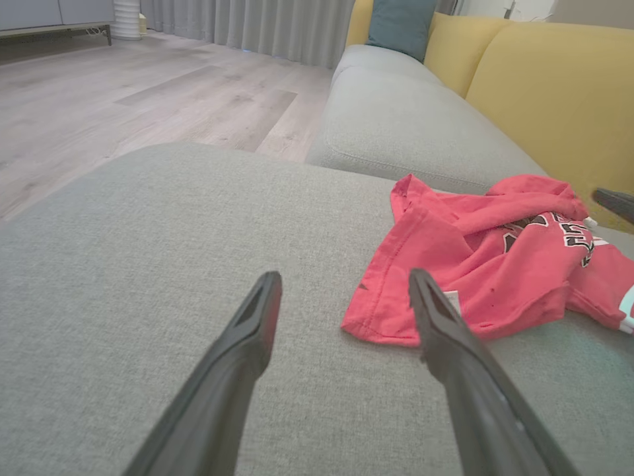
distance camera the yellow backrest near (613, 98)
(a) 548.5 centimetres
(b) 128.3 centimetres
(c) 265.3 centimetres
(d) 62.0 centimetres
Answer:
d
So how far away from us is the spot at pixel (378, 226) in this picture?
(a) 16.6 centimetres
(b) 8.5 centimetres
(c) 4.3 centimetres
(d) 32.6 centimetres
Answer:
d
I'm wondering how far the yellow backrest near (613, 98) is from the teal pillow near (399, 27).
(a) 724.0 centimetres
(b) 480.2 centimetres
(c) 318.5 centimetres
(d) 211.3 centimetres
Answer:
d
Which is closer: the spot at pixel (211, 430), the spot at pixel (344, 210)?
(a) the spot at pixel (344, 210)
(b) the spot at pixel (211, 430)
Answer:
b
